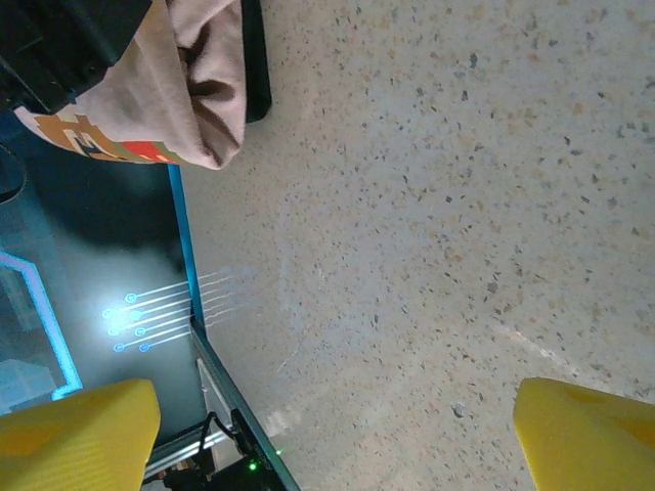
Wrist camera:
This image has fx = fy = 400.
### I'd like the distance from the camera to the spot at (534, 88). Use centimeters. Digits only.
12.3

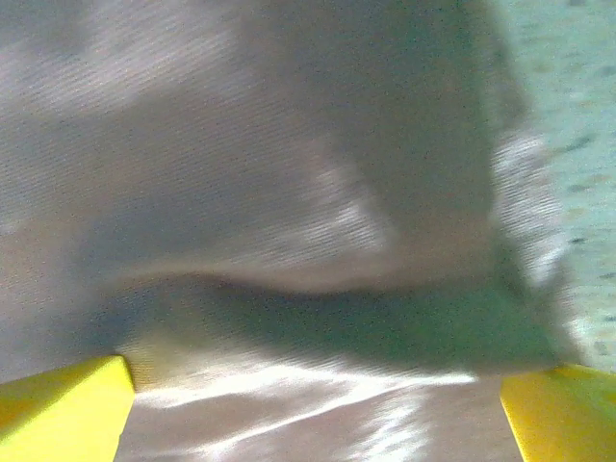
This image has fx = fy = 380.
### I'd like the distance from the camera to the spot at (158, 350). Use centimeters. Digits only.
10.1

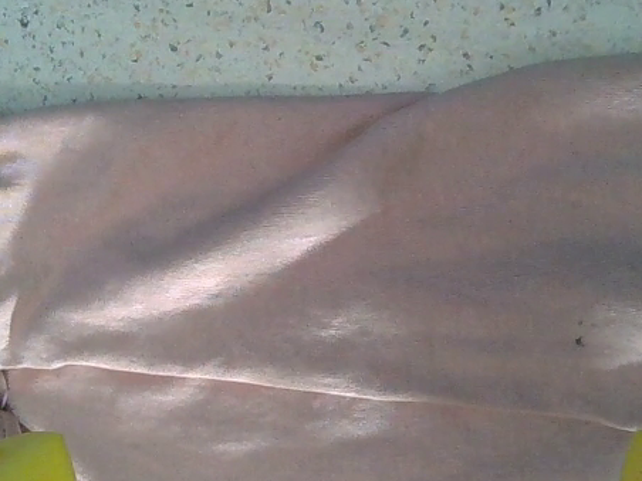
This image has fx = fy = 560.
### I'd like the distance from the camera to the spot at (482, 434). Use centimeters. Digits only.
20.1

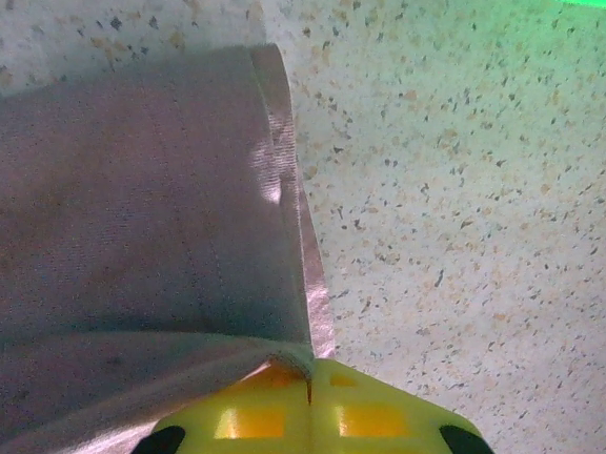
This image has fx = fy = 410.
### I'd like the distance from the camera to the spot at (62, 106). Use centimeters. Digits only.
10.2

